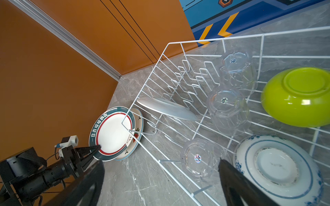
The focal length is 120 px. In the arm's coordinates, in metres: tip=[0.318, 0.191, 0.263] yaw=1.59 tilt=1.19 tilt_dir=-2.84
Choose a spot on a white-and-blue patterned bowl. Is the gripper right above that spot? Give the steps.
White-and-blue patterned bowl: pixel (277, 168)
Spot straight below the gripper: (209, 177)
Offset right in the picture ≈ 0.092 m
Offset up in the picture ≈ 0.008 m
Picture right, in the arm's axes = (cos(yaw), sin(yaw)) = (cos(1.59), sin(1.59)) = (-0.019, 1.000)
Picture up, in the arm's axes = (-sin(yaw), cos(yaw)) = (-1.000, -0.019)
Move = offset right × picture right + offset up × picture up = 0.092 × (-0.019, 1.000) + 0.008 × (-1.000, -0.019) = (-0.010, 0.092) m
New position = tip + move = (0.318, 0.191) + (-0.010, 0.092) = (0.308, 0.283) m
Length of the move = √((-0.010)² + 0.092²) = 0.093 m
Lined up (within 0.02 m)? 0.093 ≥ 0.02, so no
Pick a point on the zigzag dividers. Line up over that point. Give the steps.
Zigzag dividers: pixel (196, 78)
Spot straight below the gripper: (209, 177)
Offset right in the picture ≈ 0.001 m
Offset up in the picture ≈ 0.294 m
Picture right, in the arm's axes = (cos(yaw), sin(yaw)) = (cos(1.59), sin(1.59)) = (-0.019, 1.000)
Picture up, in the arm's axes = (-sin(yaw), cos(yaw)) = (-1.000, -0.019)
Move = offset right × picture right + offset up × picture up = 0.001 × (-0.019, 1.000) + 0.294 × (-1.000, -0.019) = (-0.294, -0.005) m
New position = tip + move = (0.318, 0.191) + (-0.294, -0.005) = (0.024, 0.186) m
Length of the move = √((-0.294)² + (-0.005)²) = 0.294 m
Lined up before moving (within 0.02 m)? 0.294 ≥ 0.02, so no
